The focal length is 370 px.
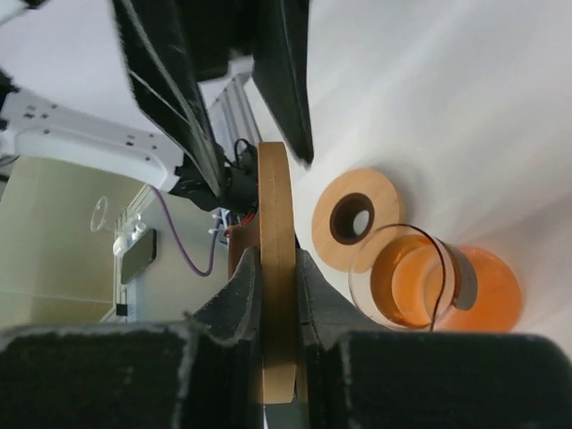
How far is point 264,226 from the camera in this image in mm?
130

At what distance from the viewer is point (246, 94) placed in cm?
72.1

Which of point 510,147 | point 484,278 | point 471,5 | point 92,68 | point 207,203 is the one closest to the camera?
point 484,278

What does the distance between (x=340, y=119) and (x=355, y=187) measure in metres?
0.13

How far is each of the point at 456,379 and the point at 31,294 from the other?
1.98m

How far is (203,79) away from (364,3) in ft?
1.38

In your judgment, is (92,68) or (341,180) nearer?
(341,180)

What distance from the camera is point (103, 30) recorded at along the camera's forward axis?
0.64 m

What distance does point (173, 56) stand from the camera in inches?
6.43

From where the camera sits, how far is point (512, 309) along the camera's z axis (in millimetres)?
297

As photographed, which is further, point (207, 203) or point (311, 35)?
point (311, 35)

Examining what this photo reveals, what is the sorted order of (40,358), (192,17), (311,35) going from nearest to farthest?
(40,358) → (192,17) → (311,35)

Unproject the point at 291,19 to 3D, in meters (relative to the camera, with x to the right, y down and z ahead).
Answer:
(0.002, -0.095, 0.177)

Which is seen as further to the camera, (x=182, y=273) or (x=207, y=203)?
(x=182, y=273)

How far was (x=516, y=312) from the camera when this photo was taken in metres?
0.30

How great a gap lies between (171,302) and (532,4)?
2.266 feet

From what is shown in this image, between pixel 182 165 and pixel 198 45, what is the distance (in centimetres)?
28.7

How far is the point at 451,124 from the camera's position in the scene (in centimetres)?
38.7

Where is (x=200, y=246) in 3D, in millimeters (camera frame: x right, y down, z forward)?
(-158, 60, 682)

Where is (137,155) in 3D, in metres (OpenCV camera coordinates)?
(-0.182, -0.072, 0.451)

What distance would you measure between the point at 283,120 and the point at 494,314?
0.24m

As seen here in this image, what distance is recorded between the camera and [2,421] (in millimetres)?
29

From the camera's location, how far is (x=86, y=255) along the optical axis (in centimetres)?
172.6
